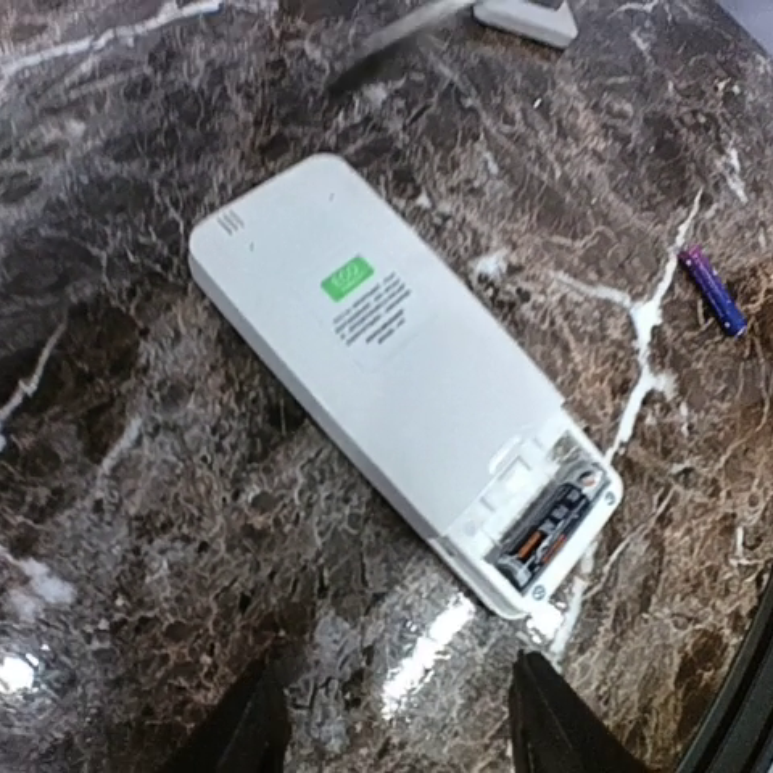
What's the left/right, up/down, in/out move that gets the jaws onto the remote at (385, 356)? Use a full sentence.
The arm brings its fingertips to the remote at (385, 356) by translating the gripper 0.1 inches left, 1.5 inches up and 2.7 inches forward.

